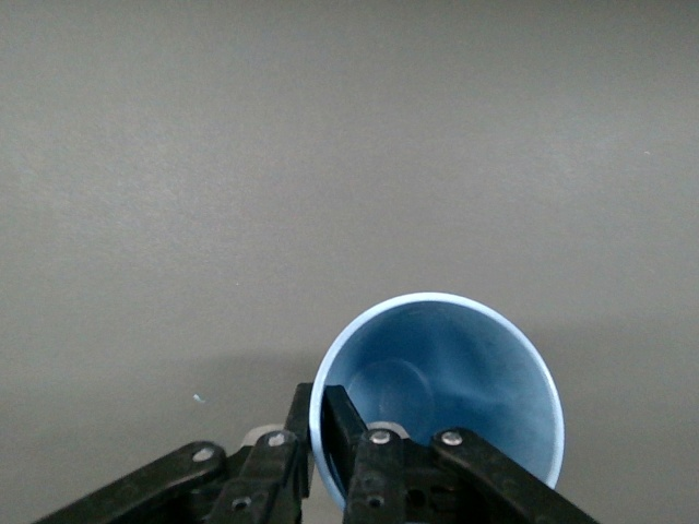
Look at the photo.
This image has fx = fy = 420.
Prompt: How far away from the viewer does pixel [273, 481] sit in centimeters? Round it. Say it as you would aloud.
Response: Ten centimetres

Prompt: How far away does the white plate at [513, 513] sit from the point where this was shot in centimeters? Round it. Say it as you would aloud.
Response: Not in the image

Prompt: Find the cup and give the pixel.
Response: [458, 382]

